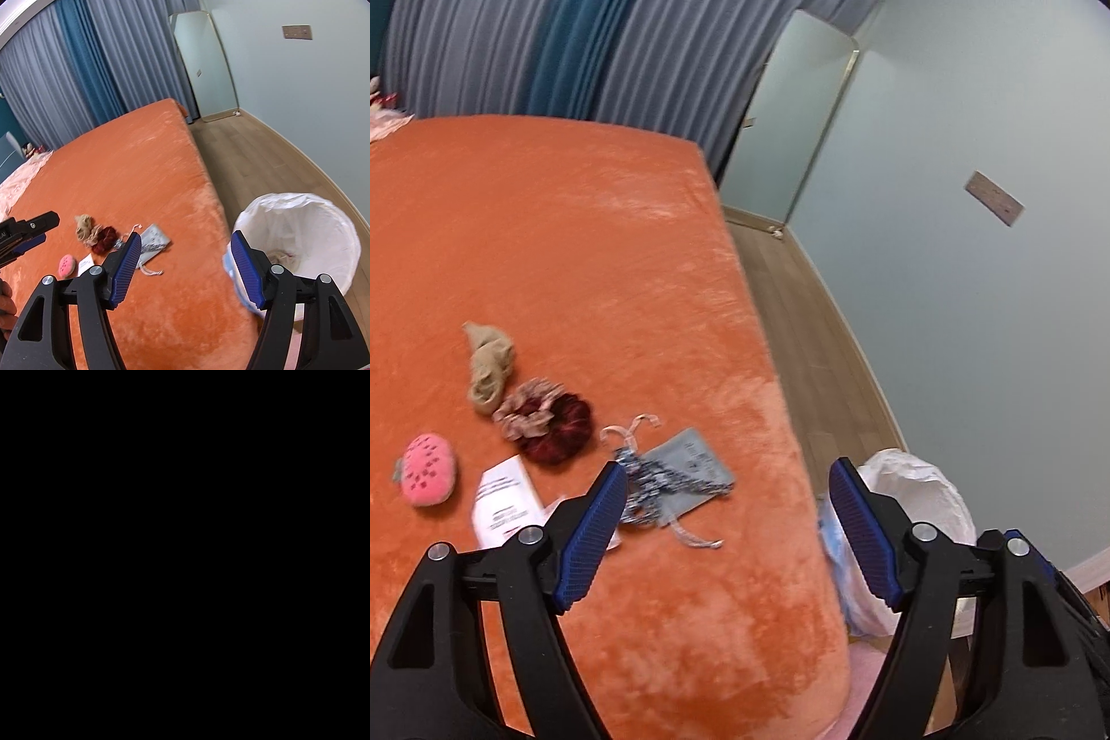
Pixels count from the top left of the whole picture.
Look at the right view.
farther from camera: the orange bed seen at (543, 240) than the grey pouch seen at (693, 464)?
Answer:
Yes
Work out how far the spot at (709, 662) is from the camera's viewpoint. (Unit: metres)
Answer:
0.22 m
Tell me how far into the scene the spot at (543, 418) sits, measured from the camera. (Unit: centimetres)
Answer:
28 cm
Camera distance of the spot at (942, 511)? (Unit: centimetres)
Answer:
44 cm
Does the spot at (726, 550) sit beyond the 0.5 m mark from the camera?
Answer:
No
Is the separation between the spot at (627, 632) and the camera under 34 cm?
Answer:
Yes
